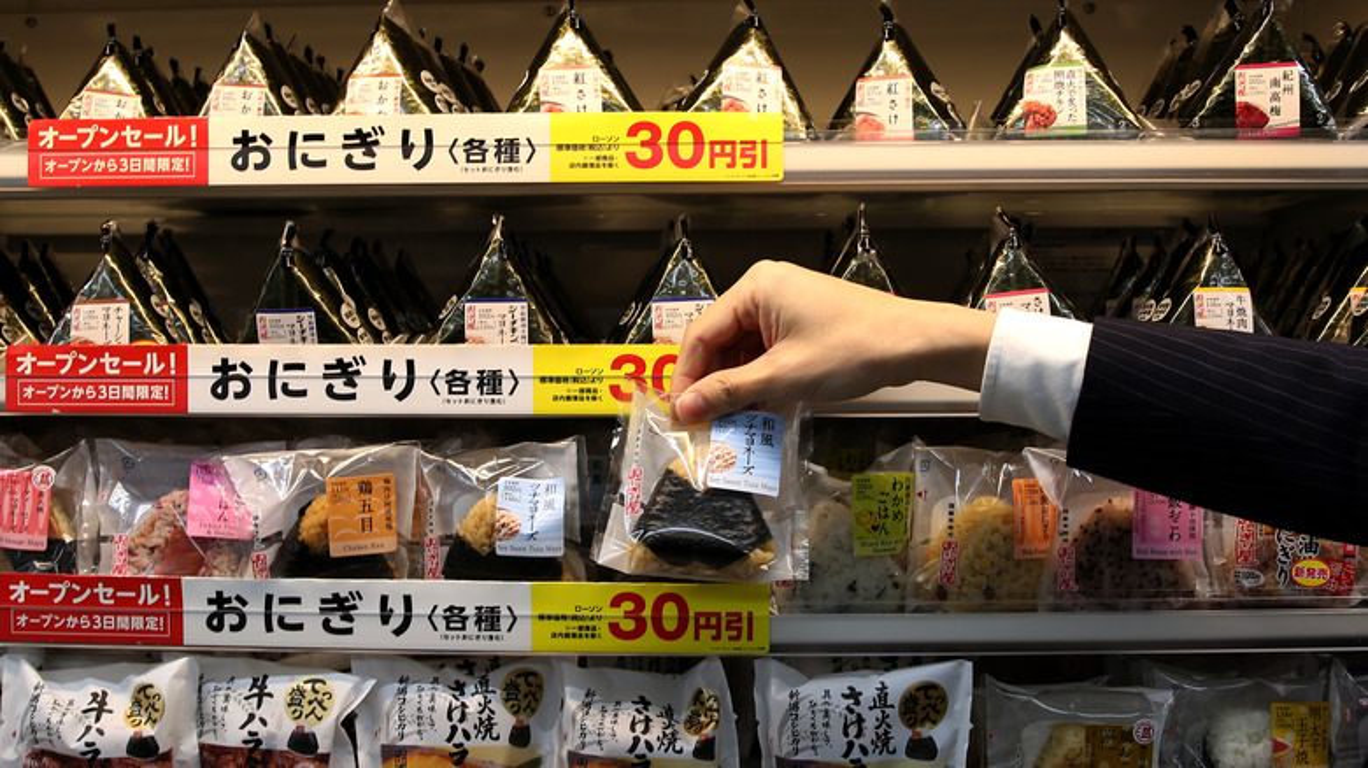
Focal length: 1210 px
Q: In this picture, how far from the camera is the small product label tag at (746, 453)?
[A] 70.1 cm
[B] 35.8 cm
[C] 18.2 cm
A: [A]
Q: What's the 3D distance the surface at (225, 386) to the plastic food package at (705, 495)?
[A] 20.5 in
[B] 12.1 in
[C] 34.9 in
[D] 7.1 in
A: [B]
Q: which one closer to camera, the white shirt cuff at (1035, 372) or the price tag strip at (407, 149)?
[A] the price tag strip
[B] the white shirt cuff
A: [B]
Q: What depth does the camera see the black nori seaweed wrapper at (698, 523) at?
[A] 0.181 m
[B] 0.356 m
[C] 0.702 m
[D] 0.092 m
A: [C]
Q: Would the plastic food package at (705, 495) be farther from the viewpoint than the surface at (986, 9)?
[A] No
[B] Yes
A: [A]
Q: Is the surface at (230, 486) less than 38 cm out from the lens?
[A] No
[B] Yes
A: [A]
